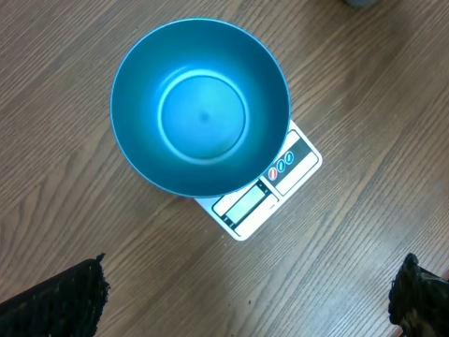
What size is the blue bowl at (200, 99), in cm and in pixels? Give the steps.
Physical size ~ 16.7 cm
Opposite edges: (110, 108), (290, 108)
Size in pixels = 290 - 110 = 180 px
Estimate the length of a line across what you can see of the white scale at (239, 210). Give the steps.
Physical size ~ 15.2 cm
Opposite edges: (218, 222), (311, 144)
Size in pixels = sqrt((311 - 218)**2 + (222 - 144)**2) = 121 px
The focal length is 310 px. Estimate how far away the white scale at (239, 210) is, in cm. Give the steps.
Distance = focal length * physical size / size in pixels = 310 * 15.2 / 121 = 38.9 cm
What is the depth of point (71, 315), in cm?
8.0
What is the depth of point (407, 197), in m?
0.425
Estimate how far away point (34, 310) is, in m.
0.067
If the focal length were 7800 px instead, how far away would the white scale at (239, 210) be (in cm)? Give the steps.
Distance = focal length * physical size / size in pixels = 7800 * 15.2 / 121 = 979.8 cm
